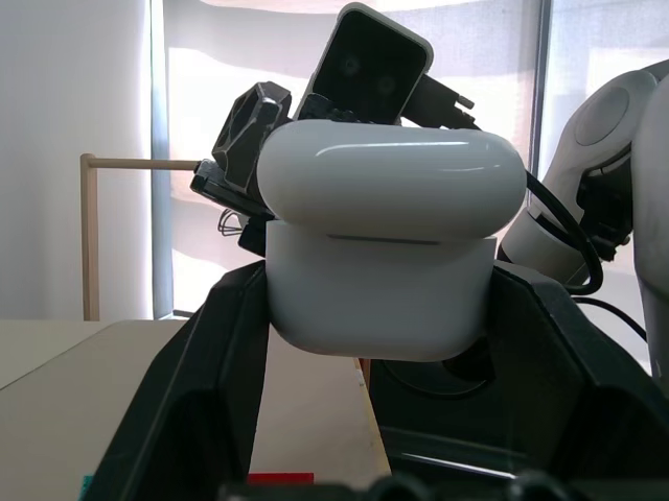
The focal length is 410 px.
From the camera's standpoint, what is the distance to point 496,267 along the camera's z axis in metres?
0.09

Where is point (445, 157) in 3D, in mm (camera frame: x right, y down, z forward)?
(20, -17, 74)

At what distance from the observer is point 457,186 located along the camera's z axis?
7.3 cm

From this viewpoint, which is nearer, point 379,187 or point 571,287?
point 379,187

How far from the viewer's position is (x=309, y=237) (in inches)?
3.33

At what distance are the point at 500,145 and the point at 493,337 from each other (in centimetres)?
4.1

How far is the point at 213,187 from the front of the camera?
0.16 metres

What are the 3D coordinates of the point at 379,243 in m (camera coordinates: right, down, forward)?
(0.009, -0.002, 0.085)

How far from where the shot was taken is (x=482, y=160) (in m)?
0.07

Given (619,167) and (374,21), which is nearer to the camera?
(374,21)

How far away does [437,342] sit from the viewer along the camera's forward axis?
88 millimetres

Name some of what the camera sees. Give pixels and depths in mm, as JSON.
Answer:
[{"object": "case", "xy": [385, 252], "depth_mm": 85}]

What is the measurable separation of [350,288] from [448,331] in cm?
2.3

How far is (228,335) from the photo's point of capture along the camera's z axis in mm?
69

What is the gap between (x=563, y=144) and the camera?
273mm

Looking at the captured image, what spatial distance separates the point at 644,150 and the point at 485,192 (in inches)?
7.77

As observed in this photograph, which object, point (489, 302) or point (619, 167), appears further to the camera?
point (619, 167)

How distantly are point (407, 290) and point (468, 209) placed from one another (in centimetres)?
2.2
